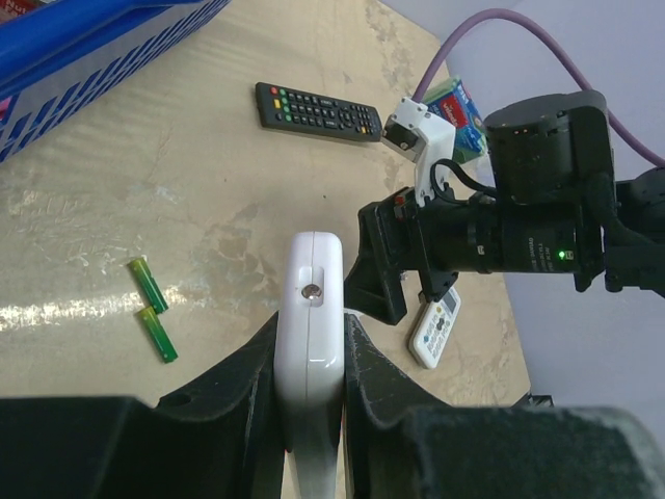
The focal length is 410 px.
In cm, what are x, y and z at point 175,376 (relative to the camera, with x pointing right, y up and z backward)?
(-12.2, -9.2, -29.9)

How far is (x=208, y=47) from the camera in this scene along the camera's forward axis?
1.289 ft

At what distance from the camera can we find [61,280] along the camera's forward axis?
0.262m

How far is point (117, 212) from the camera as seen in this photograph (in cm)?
29.7

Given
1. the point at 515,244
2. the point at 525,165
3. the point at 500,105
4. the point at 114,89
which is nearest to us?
the point at 525,165

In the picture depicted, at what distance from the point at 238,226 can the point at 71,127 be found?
0.145 metres

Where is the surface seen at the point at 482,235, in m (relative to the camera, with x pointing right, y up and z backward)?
(0.104, 0.013, -0.294)

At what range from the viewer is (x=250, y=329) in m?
0.353

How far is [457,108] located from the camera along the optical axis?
61.5 cm

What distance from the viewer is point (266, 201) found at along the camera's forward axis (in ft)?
1.310

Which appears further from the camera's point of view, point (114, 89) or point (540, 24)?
point (540, 24)

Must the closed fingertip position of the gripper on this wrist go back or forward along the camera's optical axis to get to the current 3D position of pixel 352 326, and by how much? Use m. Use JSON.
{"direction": "back", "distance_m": 0.025}

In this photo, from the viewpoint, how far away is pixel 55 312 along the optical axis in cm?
25.5

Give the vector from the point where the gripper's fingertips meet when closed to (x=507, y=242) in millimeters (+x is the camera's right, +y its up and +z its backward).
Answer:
(127, 31, -136)

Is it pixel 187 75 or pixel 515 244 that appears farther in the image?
pixel 187 75

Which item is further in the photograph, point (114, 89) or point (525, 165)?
point (114, 89)

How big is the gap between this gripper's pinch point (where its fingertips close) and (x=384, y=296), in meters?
0.185

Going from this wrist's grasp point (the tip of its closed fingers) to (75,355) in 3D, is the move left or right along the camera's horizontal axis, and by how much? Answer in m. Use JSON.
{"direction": "left", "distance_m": 0.162}

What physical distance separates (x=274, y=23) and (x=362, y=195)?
22.6 centimetres

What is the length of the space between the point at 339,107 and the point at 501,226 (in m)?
0.276

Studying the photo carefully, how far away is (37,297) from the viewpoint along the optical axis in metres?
0.251

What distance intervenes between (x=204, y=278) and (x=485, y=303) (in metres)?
0.502

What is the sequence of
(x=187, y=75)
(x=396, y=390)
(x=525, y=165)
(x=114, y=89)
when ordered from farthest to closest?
(x=187, y=75), (x=114, y=89), (x=525, y=165), (x=396, y=390)

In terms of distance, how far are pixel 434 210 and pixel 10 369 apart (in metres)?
0.299

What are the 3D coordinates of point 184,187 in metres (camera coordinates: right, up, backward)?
(-0.130, 0.055, -0.340)

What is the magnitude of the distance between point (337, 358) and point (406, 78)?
664 mm

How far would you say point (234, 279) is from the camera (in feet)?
1.160
